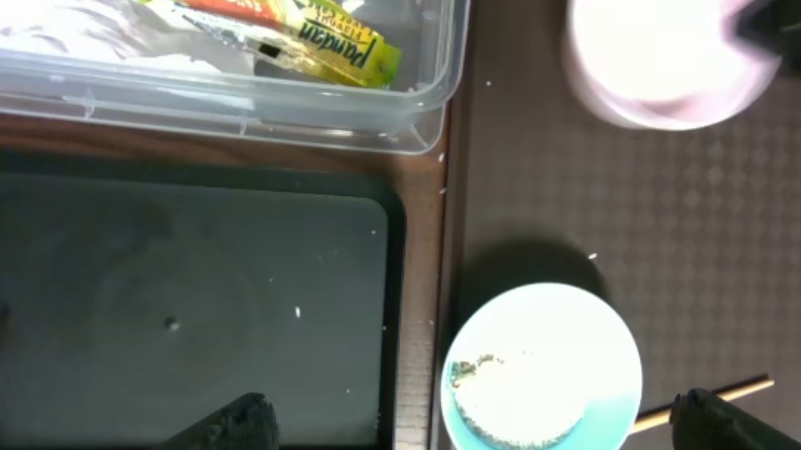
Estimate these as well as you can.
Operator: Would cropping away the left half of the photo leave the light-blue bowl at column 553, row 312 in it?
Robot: Yes
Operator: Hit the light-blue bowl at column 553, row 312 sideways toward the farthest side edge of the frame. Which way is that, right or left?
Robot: Left
